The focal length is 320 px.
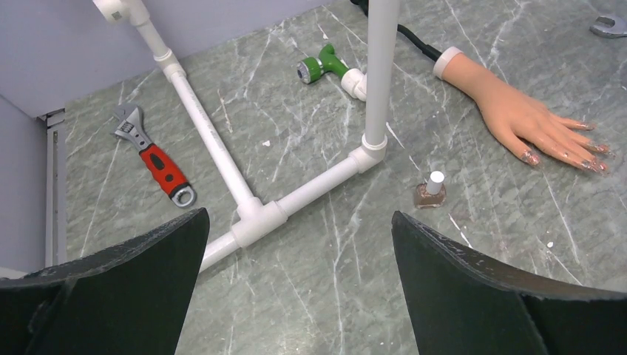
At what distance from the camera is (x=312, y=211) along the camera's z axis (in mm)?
436

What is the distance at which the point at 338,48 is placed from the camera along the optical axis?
0.578m

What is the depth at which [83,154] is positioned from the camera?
20.95 inches

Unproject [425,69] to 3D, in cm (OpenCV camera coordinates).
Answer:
(18.8, -18.4, 53.1)

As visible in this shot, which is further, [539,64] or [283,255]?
[539,64]

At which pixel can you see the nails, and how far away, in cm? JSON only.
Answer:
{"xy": [601, 166], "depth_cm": 39.8}

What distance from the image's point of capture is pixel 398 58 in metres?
0.549

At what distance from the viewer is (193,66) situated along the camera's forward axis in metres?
0.603

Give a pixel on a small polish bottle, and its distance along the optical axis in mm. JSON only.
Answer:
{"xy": [431, 191], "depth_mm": 381}

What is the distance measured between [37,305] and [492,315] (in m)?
0.088

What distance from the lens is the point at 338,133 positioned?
491mm

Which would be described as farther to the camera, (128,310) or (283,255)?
(283,255)

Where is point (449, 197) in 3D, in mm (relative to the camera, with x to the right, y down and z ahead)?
(182, 24, 422)

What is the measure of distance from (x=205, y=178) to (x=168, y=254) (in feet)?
1.274

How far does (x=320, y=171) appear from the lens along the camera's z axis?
0.464m

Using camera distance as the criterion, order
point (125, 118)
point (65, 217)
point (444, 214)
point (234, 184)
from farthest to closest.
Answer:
point (125, 118)
point (65, 217)
point (234, 184)
point (444, 214)

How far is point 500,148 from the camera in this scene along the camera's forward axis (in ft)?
1.463

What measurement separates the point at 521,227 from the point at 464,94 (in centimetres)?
22.0

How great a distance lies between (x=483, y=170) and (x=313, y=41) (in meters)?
0.374
